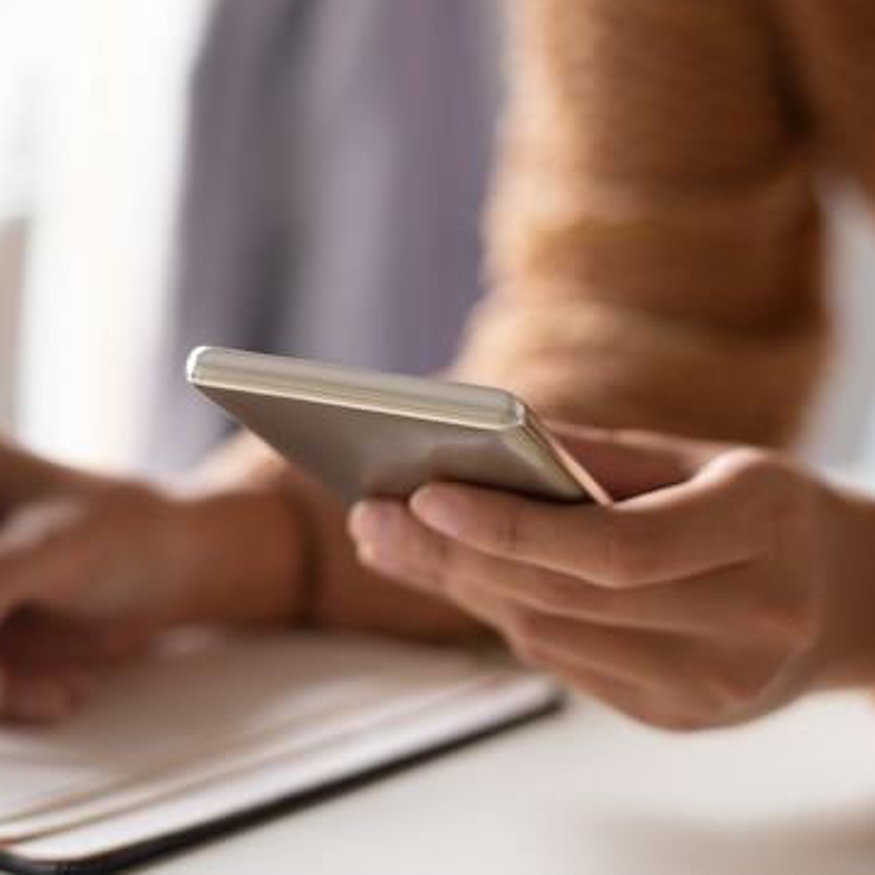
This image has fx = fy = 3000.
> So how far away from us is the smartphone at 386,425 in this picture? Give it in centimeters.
About 60.4cm from the camera.
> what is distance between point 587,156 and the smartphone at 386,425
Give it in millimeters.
roughly 319mm
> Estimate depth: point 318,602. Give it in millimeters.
The camera is 805mm from point 318,602.
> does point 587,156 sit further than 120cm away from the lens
no
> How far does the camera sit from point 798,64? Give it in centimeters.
Roughly 93.9cm.
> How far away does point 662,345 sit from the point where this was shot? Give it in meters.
Its depth is about 0.869m.
